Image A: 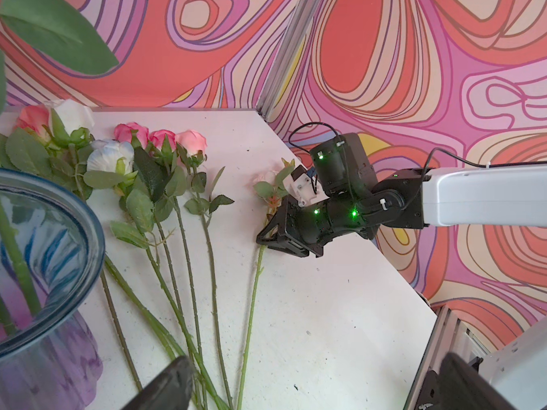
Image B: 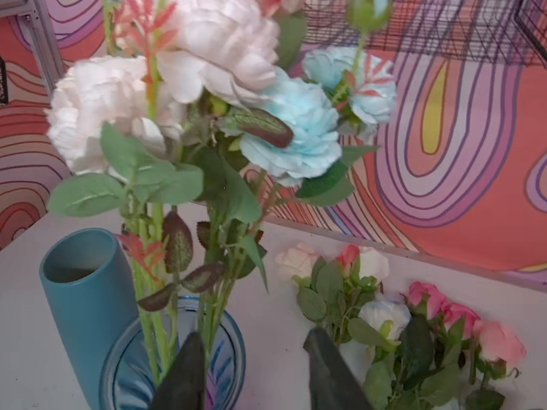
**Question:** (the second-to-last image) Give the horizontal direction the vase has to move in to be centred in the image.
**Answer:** Right

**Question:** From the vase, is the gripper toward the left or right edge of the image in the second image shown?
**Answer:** Right

